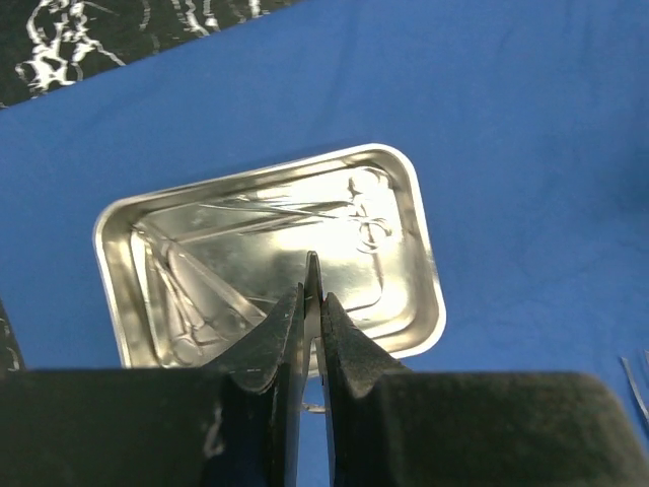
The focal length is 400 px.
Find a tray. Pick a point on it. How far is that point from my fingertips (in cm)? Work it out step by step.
Where the fingertips would meet: pixel (312, 296), depth ≈ 14.9 cm
Tray: pixel (199, 258), depth ≈ 33.1 cm
Ahead = object depth - fingertip depth = 33.1 - 14.9 = 18.2 cm
Right of the fingertips ≈ -9.6 cm
Down from the fingertips ≈ -0.9 cm
Distance = √(ahead² + right² + down²) = √(18.2² + (-9.6)² + (-0.9)²) = 20.6 cm
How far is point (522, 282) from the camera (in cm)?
33.8
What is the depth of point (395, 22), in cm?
33.3
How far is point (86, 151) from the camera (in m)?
0.329
